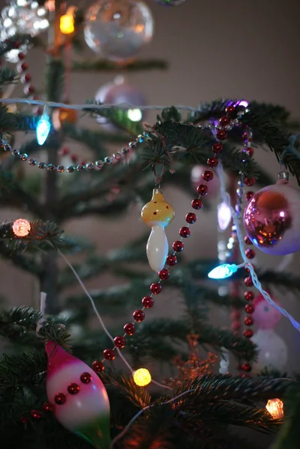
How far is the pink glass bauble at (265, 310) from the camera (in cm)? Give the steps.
Edges: (259, 294), (259, 329)
Physical span ≈ 4.9 cm
Apparent span = 329 - 294 = 35 px
Focal length ≈ 480 px
Distance = focal length × physical span / apparent span = 480 × 4.9 / 35 = 67.2 cm
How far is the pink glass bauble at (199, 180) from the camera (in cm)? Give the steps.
Edges: (207, 168), (207, 195)
Physical span ≈ 5.0 cm
Apparent span = 195 - 168 = 27 px
Distance = focal length × physical span / apparent span = 480 × 5.0 / 27 = 88.9 cm
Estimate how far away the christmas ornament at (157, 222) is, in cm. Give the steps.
Edges: (161, 191), (149, 265)
Physical span ≈ 8.0 cm
Apparent span = √((161 - 149)² + (265 - 191)²) = 75 px
Distance = focal length × physical span / apparent span = 480 × 8.0 / 75 = 51.2 cm
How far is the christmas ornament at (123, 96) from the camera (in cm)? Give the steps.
Edges: (115, 76), (115, 129)
Physical span ≈ 10.6 cm
Apparent span = 129 - 76 = 53 px
Distance = focal length × physical span / apparent span = 480 × 10.6 / 53 = 96.0 cm
